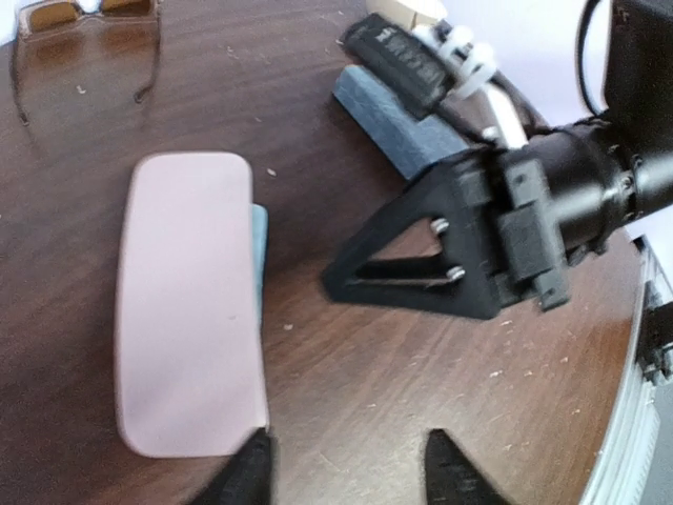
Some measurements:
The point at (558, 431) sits 0.260 meters from the camera.
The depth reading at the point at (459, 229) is 0.133 meters.
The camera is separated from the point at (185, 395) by 0.140 meters.
